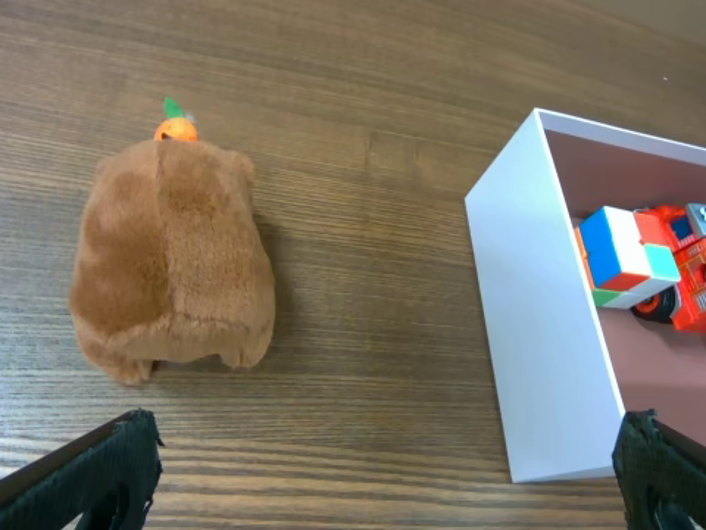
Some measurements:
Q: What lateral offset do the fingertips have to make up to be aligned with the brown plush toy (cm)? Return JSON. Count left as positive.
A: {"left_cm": 7.7}
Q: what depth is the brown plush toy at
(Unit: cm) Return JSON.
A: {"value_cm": 17.4}
